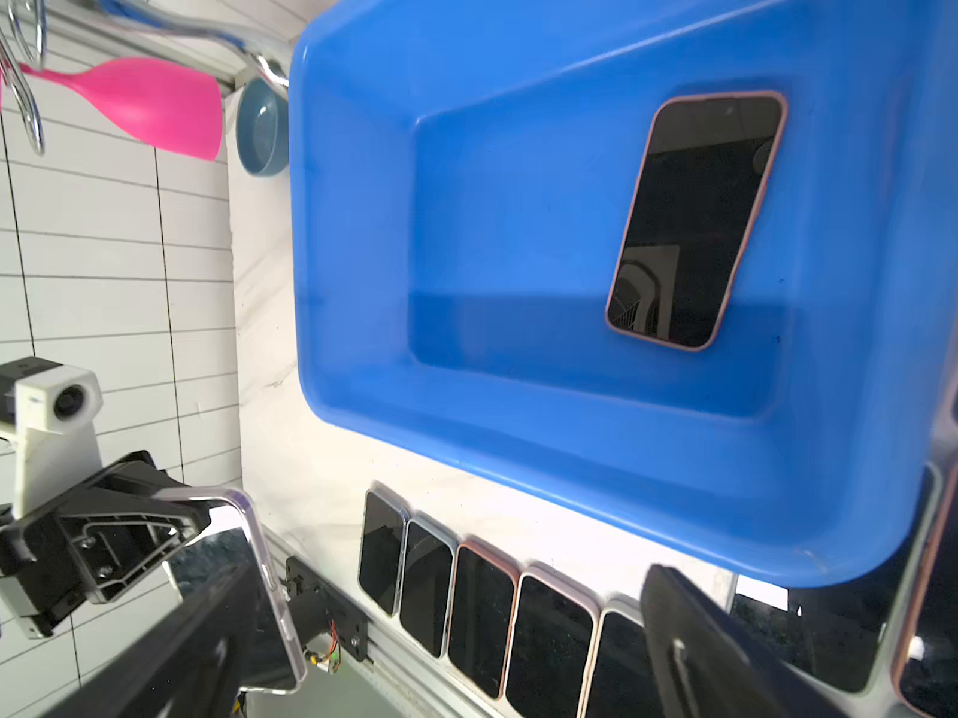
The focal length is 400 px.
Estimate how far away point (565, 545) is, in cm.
36.4
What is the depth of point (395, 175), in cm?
41.5
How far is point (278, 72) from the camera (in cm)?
40.9
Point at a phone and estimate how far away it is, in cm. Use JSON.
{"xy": [555, 614], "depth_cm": 36.8}
